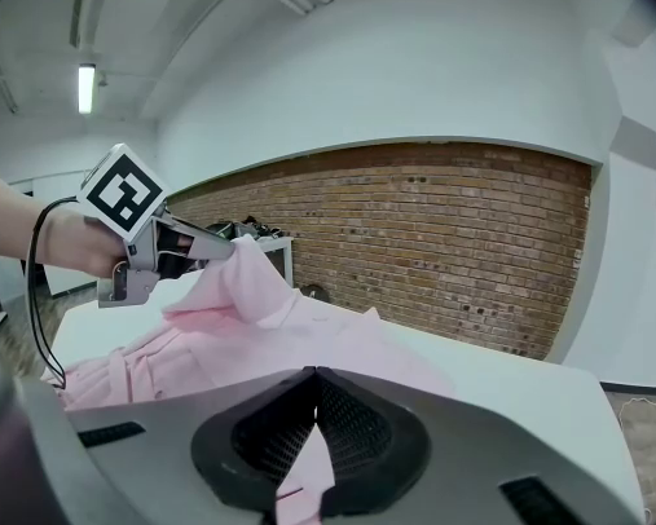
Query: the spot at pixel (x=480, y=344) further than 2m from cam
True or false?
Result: false
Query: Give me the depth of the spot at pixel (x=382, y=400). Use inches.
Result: 2.5in
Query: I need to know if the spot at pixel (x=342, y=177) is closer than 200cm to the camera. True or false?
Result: true
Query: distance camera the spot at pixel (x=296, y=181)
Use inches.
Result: 61.3in
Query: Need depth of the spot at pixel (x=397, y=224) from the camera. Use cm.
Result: 123.8cm
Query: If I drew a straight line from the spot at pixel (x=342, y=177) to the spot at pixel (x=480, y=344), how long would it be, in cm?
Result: 151.6cm
